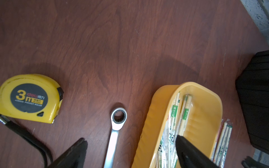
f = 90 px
the wrench at (116, 131) or the tape measure at (31, 98) nearest fingertips - The wrench.
